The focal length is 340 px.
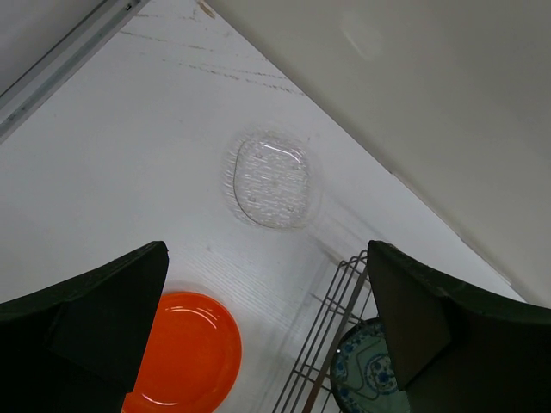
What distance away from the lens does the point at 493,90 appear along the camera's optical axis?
1.347 ft

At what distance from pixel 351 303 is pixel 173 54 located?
0.436 meters

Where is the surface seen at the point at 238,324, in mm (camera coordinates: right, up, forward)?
(-52, -149, 442)

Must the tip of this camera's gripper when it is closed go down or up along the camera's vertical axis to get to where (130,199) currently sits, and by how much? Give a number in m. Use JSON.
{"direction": "up", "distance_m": 0.031}

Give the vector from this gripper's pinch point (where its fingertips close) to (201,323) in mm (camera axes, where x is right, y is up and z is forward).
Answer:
(-88, -121, 262)

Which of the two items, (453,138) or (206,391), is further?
(453,138)

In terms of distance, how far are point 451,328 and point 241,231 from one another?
0.396 m

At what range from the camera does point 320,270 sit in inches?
20.34

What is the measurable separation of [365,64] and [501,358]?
1.551 feet

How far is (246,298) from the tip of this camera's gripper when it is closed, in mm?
321

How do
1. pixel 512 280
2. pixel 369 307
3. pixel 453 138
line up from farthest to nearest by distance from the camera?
pixel 512 280 > pixel 369 307 > pixel 453 138

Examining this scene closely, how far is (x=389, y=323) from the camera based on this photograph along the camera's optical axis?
0.122 m

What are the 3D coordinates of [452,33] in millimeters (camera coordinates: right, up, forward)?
(197, 201, 377)

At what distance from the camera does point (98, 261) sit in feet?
1.230

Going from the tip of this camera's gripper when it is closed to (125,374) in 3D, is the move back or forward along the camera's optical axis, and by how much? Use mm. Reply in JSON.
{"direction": "back", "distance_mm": 39}

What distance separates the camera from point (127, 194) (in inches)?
15.75

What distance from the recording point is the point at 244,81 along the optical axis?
1.639 feet

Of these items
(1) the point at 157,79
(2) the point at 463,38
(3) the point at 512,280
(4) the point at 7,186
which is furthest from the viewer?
(3) the point at 512,280

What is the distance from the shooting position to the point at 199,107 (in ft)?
1.509

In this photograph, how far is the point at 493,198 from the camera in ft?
1.856

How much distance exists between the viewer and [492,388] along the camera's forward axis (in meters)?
0.066

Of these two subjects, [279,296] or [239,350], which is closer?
[239,350]

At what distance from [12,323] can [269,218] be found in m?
0.425

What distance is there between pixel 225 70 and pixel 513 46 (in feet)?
1.162

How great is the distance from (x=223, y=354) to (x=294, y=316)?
0.382 feet

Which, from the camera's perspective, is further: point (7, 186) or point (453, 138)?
point (453, 138)

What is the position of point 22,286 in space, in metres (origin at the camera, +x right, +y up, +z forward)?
(-0.260, -0.077, 0.339)
